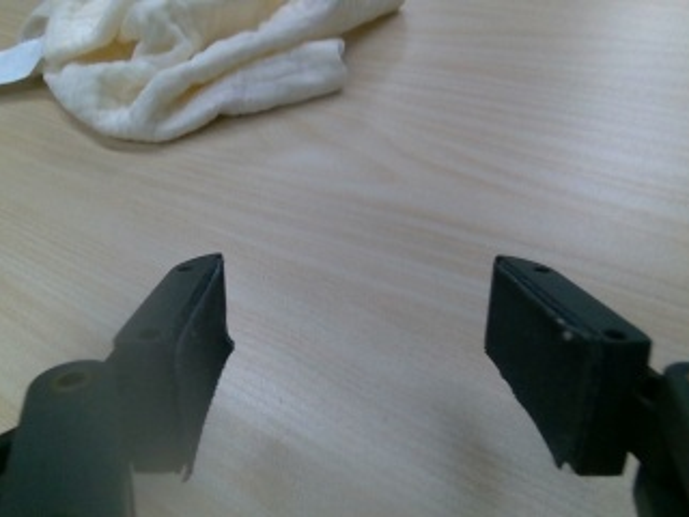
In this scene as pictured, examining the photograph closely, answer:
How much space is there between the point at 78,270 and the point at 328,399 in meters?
0.100

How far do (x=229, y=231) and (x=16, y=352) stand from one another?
7.8cm

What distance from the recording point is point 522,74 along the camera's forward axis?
217mm

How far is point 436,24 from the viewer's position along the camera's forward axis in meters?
0.249

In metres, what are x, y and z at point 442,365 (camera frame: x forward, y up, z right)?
(0.132, -0.030, 0.027)

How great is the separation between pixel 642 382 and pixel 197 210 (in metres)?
0.148

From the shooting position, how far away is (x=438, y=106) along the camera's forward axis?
205 mm

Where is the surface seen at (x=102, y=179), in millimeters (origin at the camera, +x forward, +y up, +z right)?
(187, 33, -100)

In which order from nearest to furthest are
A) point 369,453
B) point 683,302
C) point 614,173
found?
1. point 369,453
2. point 683,302
3. point 614,173

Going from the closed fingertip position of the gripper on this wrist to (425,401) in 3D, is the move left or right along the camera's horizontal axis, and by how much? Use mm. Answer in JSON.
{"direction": "right", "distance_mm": 20}

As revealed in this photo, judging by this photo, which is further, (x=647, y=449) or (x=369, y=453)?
(x=369, y=453)

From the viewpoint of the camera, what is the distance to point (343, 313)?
5.66 inches

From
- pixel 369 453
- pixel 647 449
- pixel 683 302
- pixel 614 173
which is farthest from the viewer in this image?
pixel 614 173

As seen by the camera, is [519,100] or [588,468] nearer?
[588,468]

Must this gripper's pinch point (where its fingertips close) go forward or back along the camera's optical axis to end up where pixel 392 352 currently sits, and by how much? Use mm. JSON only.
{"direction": "forward", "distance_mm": 23}

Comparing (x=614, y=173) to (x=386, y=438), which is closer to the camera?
(x=386, y=438)

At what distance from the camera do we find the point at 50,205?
0.179m

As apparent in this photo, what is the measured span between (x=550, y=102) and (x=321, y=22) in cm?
10.7

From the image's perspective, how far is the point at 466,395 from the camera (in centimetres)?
12.7

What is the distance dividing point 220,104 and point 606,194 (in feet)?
0.506

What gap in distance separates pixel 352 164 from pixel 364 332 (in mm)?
74

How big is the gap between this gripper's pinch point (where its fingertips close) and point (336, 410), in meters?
0.035

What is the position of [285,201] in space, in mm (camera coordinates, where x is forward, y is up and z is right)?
(174, 21, -22)

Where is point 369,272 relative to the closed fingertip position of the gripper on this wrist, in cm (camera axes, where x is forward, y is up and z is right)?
(4.0, 0.4, 0.6)

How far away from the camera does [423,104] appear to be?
20.7cm

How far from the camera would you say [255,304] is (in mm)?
147

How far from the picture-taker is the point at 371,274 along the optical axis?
15.2cm
